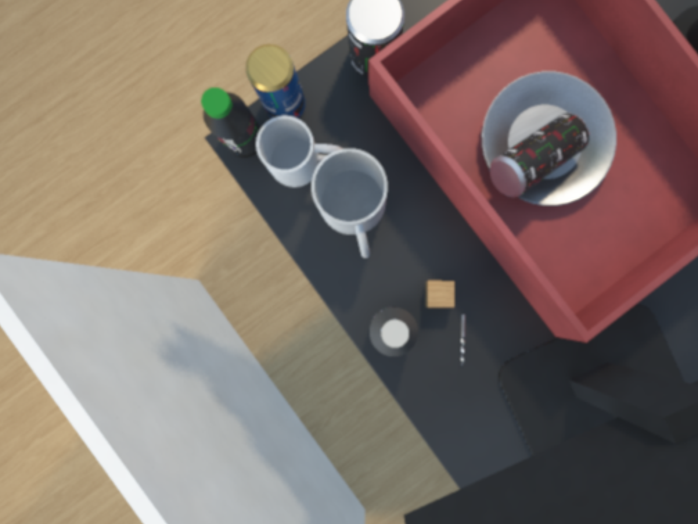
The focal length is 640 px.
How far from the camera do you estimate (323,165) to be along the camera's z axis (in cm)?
74.2

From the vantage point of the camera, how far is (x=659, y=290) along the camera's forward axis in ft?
2.673

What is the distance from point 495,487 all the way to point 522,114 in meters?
0.473

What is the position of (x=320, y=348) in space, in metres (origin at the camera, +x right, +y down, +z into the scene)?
(-0.073, 0.225, 1.652)

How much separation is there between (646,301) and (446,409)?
298mm

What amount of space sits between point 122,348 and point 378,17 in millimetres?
578

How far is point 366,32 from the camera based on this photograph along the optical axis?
2.383 feet

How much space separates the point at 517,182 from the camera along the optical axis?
733mm

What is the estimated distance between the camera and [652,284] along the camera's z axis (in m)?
0.698

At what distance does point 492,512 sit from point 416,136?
432 mm

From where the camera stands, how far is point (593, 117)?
2.679 ft

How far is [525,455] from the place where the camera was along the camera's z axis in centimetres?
80.8

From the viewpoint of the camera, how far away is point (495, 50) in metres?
0.840

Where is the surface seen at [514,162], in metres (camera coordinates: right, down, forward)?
(0.190, -0.114, 0.726)

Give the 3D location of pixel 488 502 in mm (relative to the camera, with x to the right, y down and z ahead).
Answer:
(134, 231, 596)

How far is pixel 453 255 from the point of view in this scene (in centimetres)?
82.8

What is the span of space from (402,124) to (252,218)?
37.28 inches
